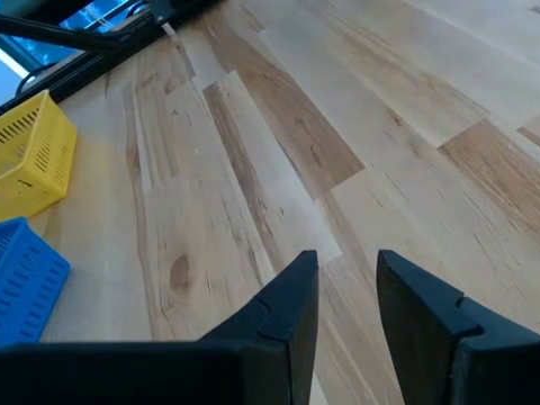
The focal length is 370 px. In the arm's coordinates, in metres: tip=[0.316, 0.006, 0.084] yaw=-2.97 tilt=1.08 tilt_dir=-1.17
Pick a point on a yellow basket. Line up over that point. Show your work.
Yellow basket: at (26, 152)
Going straight down, the gripper lands at: (415, 354)
Offset right in the image ≈ -0.329 m
Offset up in the image ≈ 0.203 m
Image right, in the arm's axes = (cos(yaw), sin(yaw)) = (cos(-2.97), sin(-2.97)) = (-0.985, -0.171)
Image up, in the arm's axes = (-sin(yaw), cos(yaw)) = (0.171, -0.985)
Move = offset right × image right + offset up × image up = -0.329 × (-0.985, -0.171) + 0.203 × (0.171, -0.985) = (0.359, -0.144) m
Goal = tip + move = (0.316, 0.006) + (0.359, -0.144) = (0.675, -0.138) m
Distance to move = √(0.359² + (-0.144)²) = 0.387 m
Lined up before the move (within 0.02 m)? 0.387 ≥ 0.02, so no
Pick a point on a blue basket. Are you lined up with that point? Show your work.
Blue basket: at (9, 270)
Going straight down, the gripper lands at: (415, 354)
Offset right in the image ≈ -0.268 m
Offset up in the image ≈ 0.070 m
Image right, in the arm's axes = (cos(yaw), sin(yaw)) = (cos(-2.97), sin(-2.97)) = (-0.985, -0.171)
Image up, in the arm's axes = (-sin(yaw), cos(yaw)) = (0.171, -0.985)
Move = offset right × image right + offset up × image up = -0.268 × (-0.985, -0.171) + 0.070 × (0.171, -0.985) = (0.276, -0.023) m
Goal = tip + move = (0.316, 0.006) + (0.276, -0.023) = (0.592, -0.017) m
Distance to move = √(0.276² + (-0.023)²) = 0.277 m
Lined up (within 0.02 m)? 0.277 ≥ 0.02, so no
